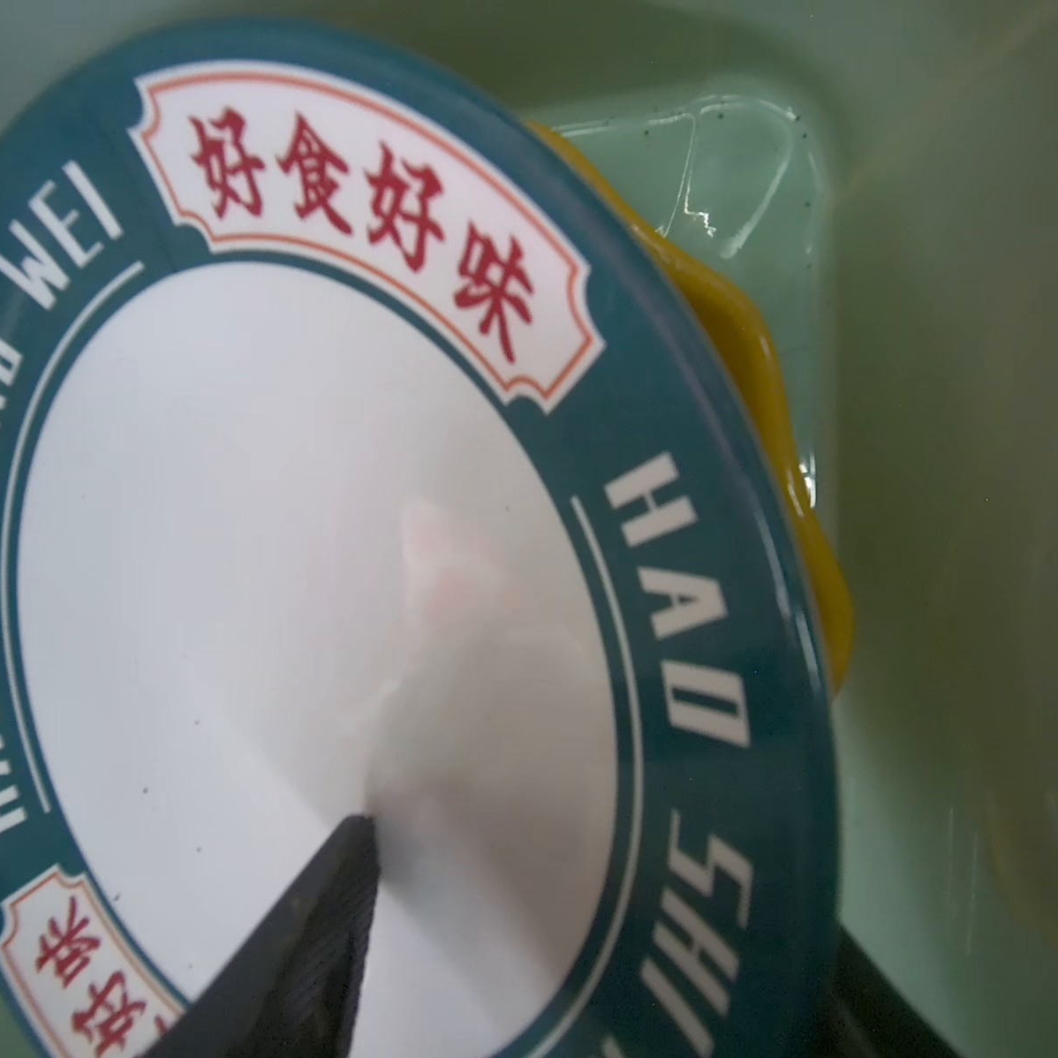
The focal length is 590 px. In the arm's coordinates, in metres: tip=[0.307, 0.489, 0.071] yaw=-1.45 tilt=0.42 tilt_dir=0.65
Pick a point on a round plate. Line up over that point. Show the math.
Round plate: pixel (318, 524)
Where the gripper would land: (535, 842)
Gap right in the image ≈ -0.034 m
Gap up in the image ≈ 0.048 m
Image right, in the arm's axes = (cos(yaw), sin(yaw)) = (cos(-1.45), sin(-1.45)) = (0.121, -0.993)
Image up, in the arm's axes = (-sin(yaw), cos(yaw)) = (0.993, 0.121)
Move = gap right · image right + gap up · image up = -0.034 · (0.121, -0.993) + 0.048 · (0.993, 0.121) = (0.044, 0.040) m
Target = tip + move = (0.307, 0.489) + (0.044, 0.040) = (0.351, 0.529) m
Length of the move = √(0.044² + 0.040²) = 0.059 m
Lined up already (within 0.02 m)? 0.059 ≥ 0.02, so no
